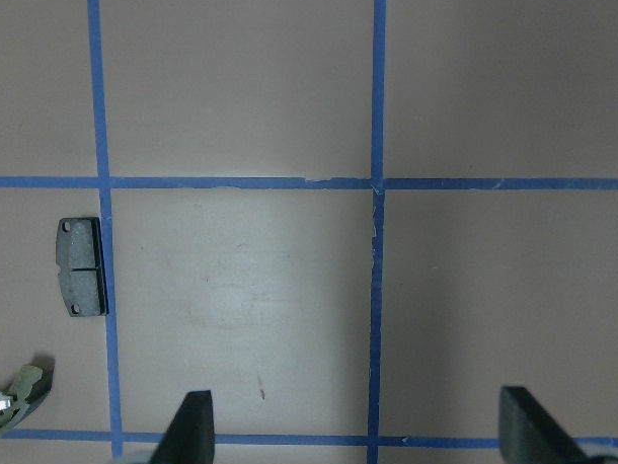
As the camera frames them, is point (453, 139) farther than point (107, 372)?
No

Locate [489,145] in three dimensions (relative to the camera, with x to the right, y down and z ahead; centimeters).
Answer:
(15.5, -7.4, 40.1)

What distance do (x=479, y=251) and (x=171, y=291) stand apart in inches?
10.95

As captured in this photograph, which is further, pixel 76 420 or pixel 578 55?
pixel 76 420

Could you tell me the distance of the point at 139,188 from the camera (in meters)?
0.417

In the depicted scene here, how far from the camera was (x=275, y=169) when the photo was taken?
1.346 ft

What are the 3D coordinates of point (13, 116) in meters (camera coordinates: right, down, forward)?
(-0.258, -0.101, 0.413)

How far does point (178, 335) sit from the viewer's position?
1.423ft

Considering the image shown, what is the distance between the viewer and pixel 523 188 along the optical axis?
0.405 meters

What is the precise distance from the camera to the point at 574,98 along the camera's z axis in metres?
0.393

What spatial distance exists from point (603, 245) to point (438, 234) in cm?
14.6

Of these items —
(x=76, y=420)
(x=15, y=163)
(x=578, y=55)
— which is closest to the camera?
(x=578, y=55)

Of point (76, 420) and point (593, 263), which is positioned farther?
point (76, 420)

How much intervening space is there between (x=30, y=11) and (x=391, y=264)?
14.91 inches

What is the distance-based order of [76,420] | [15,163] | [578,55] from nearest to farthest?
[578,55]
[15,163]
[76,420]

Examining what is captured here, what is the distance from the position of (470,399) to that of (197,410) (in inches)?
14.42

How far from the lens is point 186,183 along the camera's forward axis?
0.415 m

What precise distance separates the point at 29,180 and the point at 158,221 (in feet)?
0.390

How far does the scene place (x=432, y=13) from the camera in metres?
0.388

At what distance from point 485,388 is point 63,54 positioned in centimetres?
47.7

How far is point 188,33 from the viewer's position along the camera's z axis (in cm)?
39.8

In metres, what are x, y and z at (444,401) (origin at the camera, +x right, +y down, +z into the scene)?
(0.125, 0.157, 0.433)

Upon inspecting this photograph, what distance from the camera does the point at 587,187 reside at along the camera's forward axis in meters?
0.403
